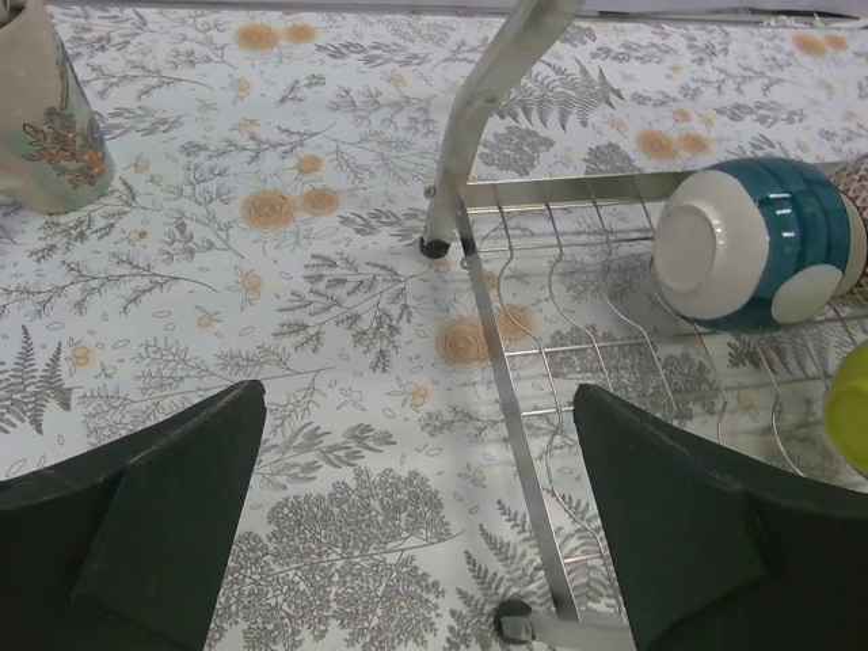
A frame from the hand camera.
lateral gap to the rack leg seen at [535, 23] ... Right 0.05m
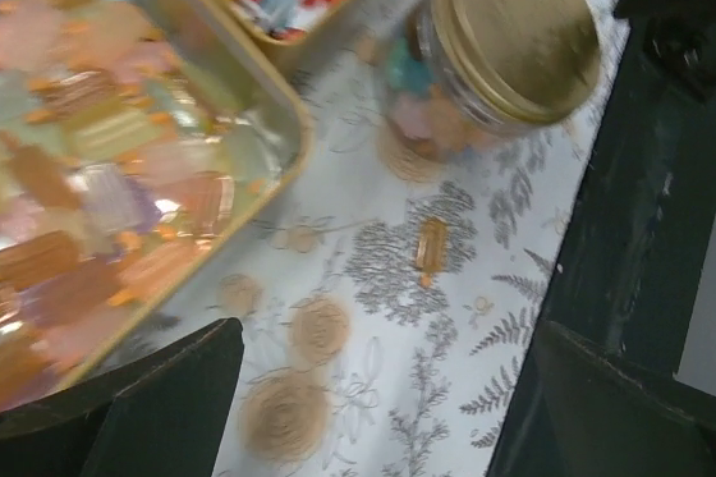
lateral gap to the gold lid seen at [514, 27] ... Right 0.05m
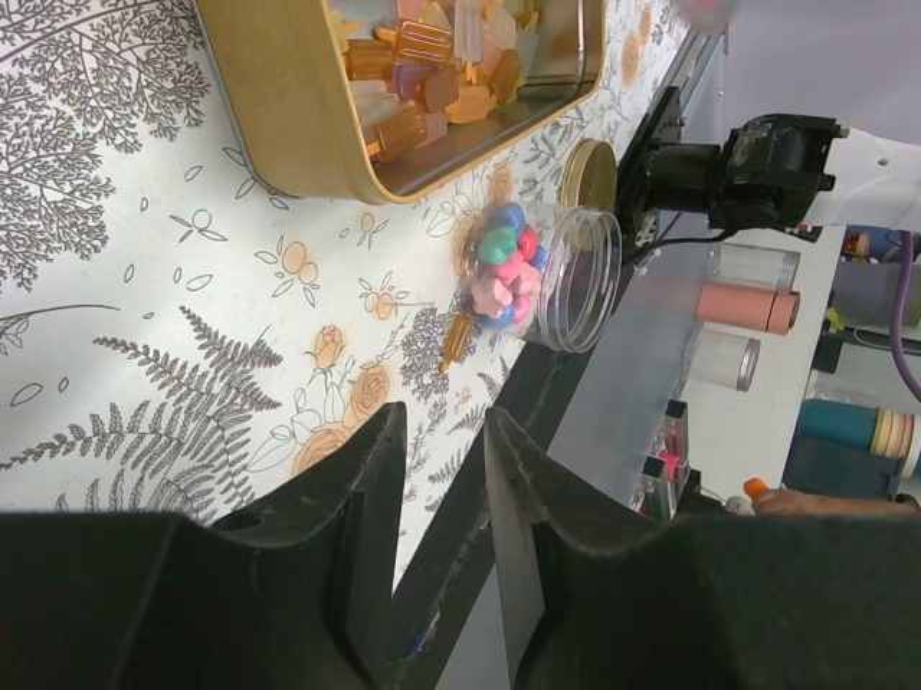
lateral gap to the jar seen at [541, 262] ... Right 0.05m
